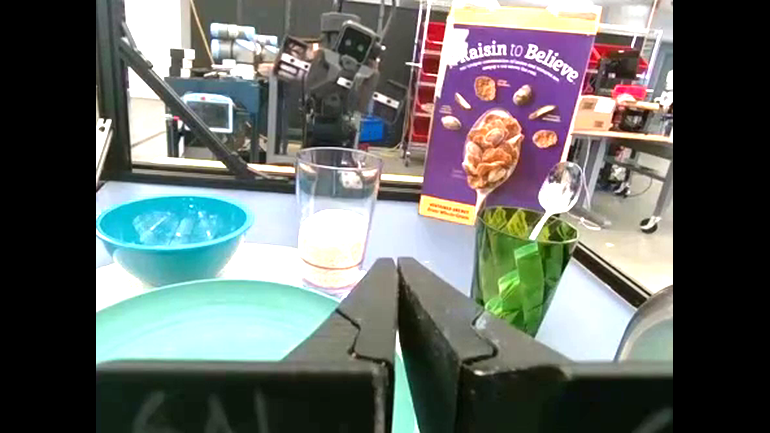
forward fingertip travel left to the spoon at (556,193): 277 mm.
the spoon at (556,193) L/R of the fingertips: Right.
